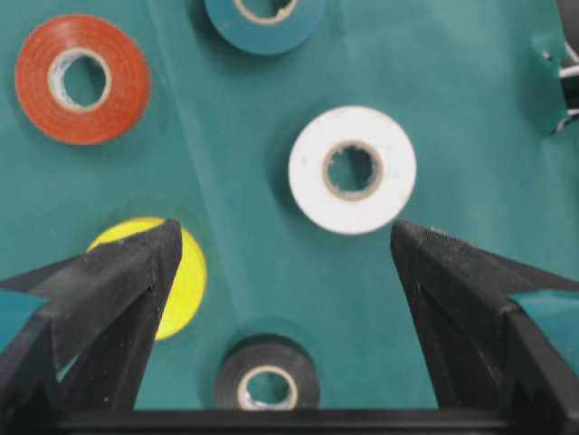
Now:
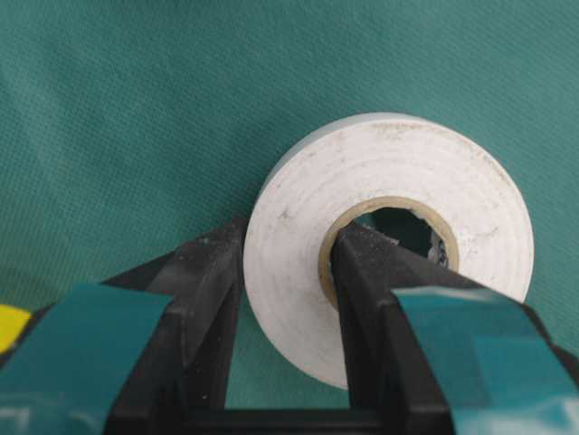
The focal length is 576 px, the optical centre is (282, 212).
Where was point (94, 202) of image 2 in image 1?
[209, 176]
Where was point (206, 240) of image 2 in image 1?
on the gripper
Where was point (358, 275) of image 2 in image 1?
on the gripper
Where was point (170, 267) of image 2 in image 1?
on the gripper
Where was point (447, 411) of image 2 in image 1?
on the gripper
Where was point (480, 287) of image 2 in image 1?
on the gripper
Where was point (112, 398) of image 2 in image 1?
on the gripper
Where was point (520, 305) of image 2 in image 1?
on the gripper
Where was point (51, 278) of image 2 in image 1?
[185, 213]
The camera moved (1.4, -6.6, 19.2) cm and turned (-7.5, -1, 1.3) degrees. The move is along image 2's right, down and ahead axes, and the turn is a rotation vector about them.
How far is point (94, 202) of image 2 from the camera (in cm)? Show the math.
Same point in image 1: (209, 176)
Lens distortion: small
Corrected for the turn = (209, 176) rotated by (7.5, 1, -1.3) degrees = (216, 101)
Disparity in x = 216 - 94 = 122 px
Pixels from centre = 216 - 282 = -66 px
Depth = (focal length · move right - pixels from centre · move ahead) / disparity = (576 · 1.4 - (-66) · 19.2) / 122 = (806.4 - (-1267.2)) / 122 = 2073.6 / 122 = 17.0 cm
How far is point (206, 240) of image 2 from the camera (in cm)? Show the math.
Same point in image 1: it moves with the camera, so can't triangulate
Depth by eye ≈ 13.5 cm
